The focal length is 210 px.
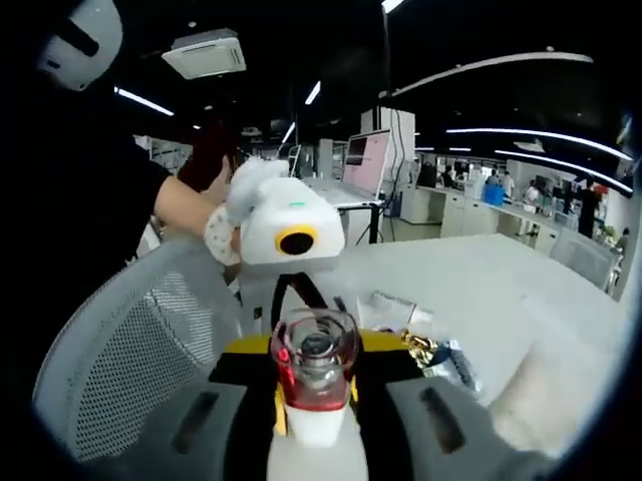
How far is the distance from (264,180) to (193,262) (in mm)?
189

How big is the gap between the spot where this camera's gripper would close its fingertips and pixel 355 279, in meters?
0.336

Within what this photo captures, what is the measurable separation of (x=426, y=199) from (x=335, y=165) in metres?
2.901

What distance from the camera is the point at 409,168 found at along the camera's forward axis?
11.530 ft

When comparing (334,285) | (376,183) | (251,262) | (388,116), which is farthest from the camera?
(388,116)

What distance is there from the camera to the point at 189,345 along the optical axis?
0.203 metres

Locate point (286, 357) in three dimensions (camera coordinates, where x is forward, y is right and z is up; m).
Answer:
(0.079, -0.013, -0.050)

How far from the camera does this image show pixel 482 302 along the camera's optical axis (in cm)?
33.1

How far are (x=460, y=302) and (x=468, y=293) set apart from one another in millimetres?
50

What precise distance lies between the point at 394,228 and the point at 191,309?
3.394 metres

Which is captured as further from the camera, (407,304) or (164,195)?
(407,304)

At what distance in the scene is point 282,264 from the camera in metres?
0.154

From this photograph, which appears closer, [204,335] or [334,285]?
[204,335]

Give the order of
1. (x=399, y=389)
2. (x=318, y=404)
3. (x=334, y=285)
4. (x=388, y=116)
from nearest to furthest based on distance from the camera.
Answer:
(x=399, y=389) < (x=318, y=404) < (x=334, y=285) < (x=388, y=116)

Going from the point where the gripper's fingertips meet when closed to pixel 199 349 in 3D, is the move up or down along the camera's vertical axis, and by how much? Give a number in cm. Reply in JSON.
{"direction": "down", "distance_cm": 8.7}

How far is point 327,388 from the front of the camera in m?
0.074

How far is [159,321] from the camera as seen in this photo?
0.176 meters

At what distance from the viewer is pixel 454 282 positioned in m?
0.418

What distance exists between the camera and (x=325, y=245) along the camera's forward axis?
144 mm

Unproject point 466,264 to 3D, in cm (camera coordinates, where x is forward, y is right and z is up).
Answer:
(50.5, 44.2, -7.3)

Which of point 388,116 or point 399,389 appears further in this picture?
point 388,116

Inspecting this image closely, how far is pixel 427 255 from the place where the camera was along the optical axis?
57.2 centimetres

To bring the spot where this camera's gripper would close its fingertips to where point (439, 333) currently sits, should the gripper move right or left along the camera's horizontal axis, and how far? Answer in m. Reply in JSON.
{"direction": "right", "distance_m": 0.187}

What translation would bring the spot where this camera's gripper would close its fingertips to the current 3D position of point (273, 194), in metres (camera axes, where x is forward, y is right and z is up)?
(0.005, -0.040, 0.084)

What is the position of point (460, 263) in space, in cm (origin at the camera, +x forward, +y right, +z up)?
(51.4, 42.3, -7.0)

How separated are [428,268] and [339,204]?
1.021ft

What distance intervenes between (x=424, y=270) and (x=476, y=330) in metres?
0.235
